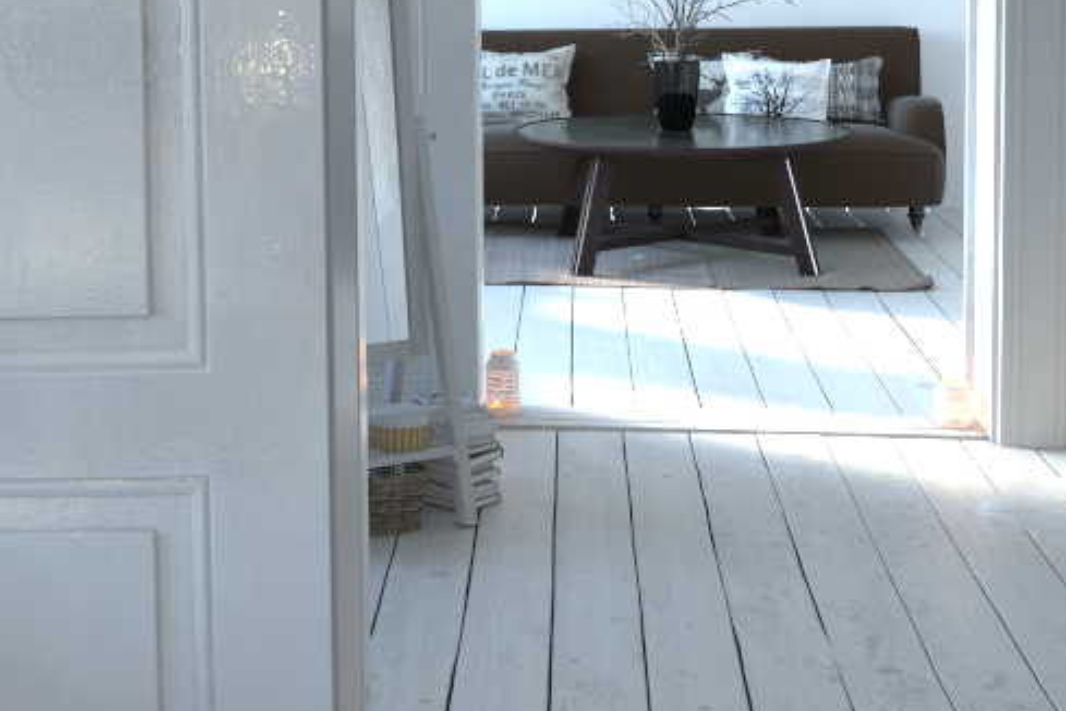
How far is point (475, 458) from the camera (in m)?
4.453
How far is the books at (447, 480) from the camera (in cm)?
447.1
